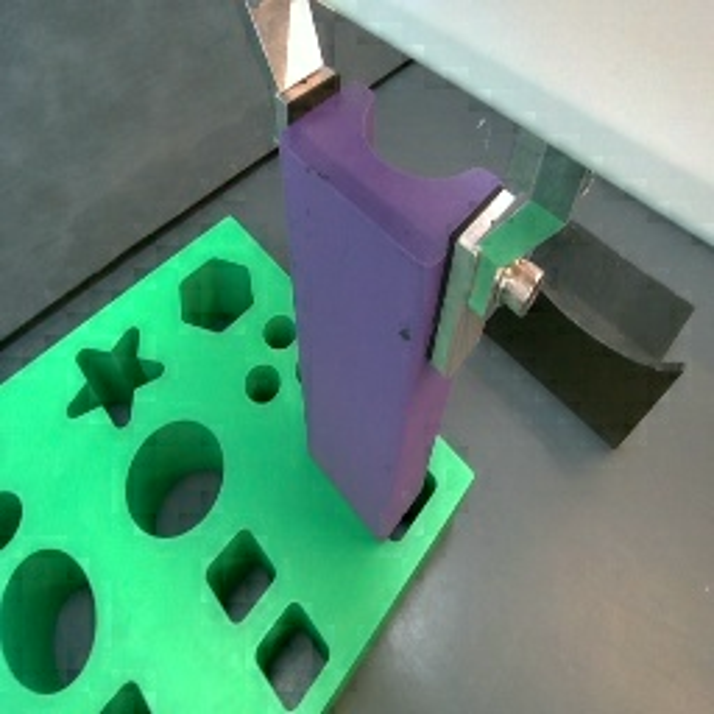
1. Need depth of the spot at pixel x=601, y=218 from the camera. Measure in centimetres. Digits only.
42.7
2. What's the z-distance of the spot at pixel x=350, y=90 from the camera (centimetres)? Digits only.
14.0
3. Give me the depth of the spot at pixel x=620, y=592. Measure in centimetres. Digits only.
26.6
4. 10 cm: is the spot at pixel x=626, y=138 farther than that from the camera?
nope
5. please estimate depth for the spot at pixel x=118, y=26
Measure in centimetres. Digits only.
35.9
